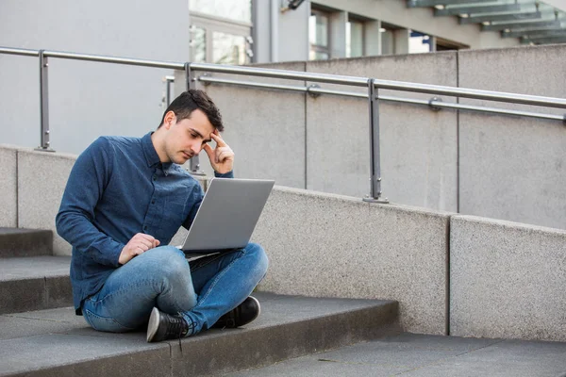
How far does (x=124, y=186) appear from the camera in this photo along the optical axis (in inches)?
164

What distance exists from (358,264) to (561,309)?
3.94 feet

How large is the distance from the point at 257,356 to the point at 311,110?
452 cm

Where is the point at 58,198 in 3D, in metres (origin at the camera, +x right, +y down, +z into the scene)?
(-1.51, 0.07, 6.56)

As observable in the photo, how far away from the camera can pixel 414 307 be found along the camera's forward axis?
5531 mm

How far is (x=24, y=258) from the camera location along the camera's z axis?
20.2ft

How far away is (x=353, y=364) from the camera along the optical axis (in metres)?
4.54

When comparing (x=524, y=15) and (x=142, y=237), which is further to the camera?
(x=524, y=15)

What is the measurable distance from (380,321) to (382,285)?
0.92 ft

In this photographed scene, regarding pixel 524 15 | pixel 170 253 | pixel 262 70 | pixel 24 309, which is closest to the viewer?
pixel 170 253

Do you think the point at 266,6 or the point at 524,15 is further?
the point at 524,15

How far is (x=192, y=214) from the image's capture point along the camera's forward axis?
445 centimetres

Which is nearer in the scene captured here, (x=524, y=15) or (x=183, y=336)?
(x=183, y=336)

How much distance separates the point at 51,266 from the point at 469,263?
2.41 meters

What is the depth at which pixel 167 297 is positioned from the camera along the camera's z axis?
3953 millimetres

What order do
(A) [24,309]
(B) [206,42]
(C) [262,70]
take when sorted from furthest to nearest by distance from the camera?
(B) [206,42] > (C) [262,70] > (A) [24,309]

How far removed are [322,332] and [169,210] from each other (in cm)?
109

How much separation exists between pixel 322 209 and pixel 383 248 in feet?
1.48

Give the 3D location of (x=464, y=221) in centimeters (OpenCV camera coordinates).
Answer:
(100, 18, 535)

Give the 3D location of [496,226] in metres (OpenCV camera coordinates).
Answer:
(1.15, 0.21, 5.23)

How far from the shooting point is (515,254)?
16.9 ft

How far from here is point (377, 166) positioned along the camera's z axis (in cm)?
569

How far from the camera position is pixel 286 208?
19.4 feet
